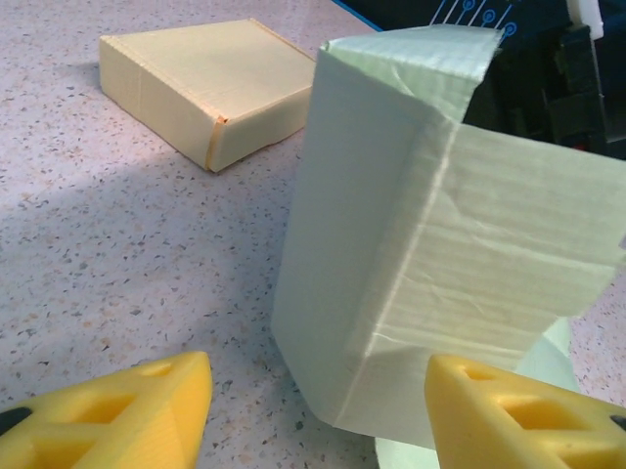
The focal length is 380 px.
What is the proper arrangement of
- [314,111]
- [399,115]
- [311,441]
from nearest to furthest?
[399,115] < [314,111] < [311,441]

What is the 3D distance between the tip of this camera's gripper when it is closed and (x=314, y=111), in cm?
6.8

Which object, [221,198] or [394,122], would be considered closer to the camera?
[394,122]

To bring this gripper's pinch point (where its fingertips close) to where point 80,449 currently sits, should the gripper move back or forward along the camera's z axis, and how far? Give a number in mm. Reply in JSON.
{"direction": "back", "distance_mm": 35}

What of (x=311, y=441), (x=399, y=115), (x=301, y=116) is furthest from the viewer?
(x=301, y=116)

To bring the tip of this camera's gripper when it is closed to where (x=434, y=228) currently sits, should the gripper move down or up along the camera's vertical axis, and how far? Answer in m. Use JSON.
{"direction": "up", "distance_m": 0.036}

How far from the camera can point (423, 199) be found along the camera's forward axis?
8.3 cm

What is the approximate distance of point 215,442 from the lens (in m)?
0.152

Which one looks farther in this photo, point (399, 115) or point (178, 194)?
point (178, 194)

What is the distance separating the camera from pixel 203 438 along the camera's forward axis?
15.2 cm

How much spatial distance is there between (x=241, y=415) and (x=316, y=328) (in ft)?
0.227

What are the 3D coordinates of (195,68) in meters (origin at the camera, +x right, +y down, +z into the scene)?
(-0.079, -0.111, 0.254)

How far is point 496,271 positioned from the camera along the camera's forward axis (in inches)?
3.47

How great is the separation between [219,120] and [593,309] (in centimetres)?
32.6

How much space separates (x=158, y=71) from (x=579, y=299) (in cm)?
24.7

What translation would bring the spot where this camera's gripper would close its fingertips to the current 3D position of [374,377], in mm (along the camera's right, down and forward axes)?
(17, 8, 19)

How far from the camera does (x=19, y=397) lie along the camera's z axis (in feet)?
0.457

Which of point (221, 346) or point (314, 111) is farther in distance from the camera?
point (221, 346)

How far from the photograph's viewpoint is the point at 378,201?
0.298 feet

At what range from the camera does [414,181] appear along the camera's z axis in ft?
0.271

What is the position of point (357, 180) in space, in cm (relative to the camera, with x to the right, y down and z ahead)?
(1.1, -1.3, 9.6)

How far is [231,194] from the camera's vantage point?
9.77 inches

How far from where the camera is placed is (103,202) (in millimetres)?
208

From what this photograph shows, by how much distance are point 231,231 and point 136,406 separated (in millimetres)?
167

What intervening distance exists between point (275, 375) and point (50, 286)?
4.31 inches

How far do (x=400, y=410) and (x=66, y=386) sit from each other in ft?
0.419

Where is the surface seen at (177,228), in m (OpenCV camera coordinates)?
(-0.077, -0.003, 0.215)
